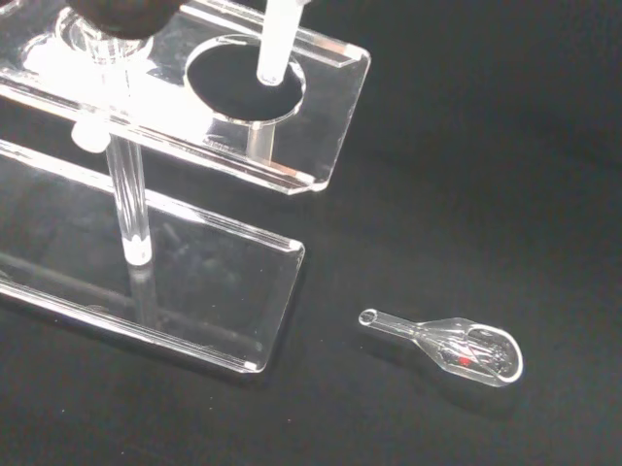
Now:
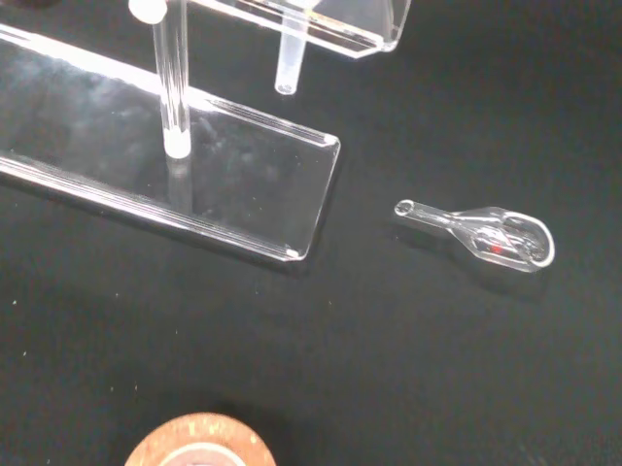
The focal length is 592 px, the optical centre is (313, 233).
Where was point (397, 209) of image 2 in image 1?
[361, 318]
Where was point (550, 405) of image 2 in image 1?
out of view
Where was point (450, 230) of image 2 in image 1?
[415, 341]
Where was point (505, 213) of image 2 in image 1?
[471, 325]
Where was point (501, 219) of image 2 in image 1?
[466, 332]
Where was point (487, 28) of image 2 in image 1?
[455, 135]
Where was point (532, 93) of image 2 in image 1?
[500, 199]
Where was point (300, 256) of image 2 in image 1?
[258, 369]
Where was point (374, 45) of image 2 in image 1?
[305, 184]
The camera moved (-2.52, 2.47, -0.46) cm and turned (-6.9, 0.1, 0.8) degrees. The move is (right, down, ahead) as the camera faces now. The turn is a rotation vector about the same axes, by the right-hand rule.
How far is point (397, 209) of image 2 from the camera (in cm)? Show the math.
Same point in image 1: (361, 318)
Lens distortion: small
With the camera's turn undone = (361, 318) rotated by (6.9, -0.1, -0.8) degrees = (360, 245)
Disparity in x = 360 - 397 = -37 px
Pixels from centre = 360 - 313 = 47 px
Depth = (focal length · move right - pixels from centre · move ahead) / disparity = (592 · (-2.52) - 47 · (-0.46)) / (-37) = (-1491.84 - (-21.62)) / (-37) = -1470.22 / (-37) = 39.7 cm
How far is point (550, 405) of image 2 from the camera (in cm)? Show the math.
Same point in image 1: out of view, so can't triangulate
Estimated depth ≈ 36.8 cm
